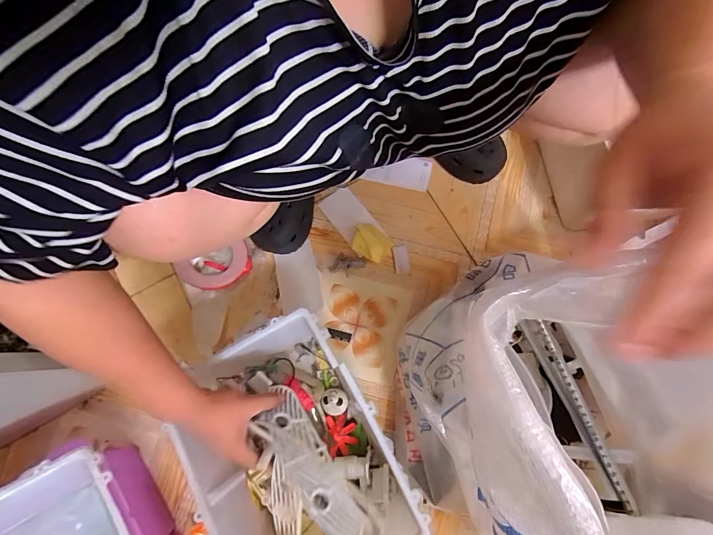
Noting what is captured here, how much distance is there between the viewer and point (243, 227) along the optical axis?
0.356 m

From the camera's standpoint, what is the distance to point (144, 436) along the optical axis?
62.9cm

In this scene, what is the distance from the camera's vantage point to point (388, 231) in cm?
69.4

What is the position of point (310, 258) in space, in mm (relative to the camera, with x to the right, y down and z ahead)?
(-84, -16, 674)

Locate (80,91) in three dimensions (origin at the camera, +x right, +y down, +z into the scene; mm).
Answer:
(-138, -88, 184)

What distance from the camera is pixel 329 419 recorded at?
610 millimetres

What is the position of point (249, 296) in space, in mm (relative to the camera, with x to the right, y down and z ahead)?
(-195, 53, 672)

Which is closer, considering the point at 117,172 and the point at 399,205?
the point at 117,172

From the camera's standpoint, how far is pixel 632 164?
0.506 ft

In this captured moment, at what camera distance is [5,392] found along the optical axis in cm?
45.7

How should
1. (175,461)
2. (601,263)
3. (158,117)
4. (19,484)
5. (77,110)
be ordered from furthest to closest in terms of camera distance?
(175,461), (19,484), (158,117), (77,110), (601,263)

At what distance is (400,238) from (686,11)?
1.680ft

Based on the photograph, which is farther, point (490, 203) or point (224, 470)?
point (490, 203)

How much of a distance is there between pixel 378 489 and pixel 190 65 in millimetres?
580

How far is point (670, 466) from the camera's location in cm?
42.3

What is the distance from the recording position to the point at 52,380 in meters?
0.481

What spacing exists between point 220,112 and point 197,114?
0.013 meters

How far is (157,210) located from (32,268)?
10.3 centimetres

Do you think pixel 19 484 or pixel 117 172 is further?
pixel 19 484

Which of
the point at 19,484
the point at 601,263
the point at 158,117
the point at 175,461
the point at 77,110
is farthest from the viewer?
the point at 175,461

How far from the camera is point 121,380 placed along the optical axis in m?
0.393

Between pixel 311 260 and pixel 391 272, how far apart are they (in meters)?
0.150

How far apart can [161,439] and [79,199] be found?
1.773 feet
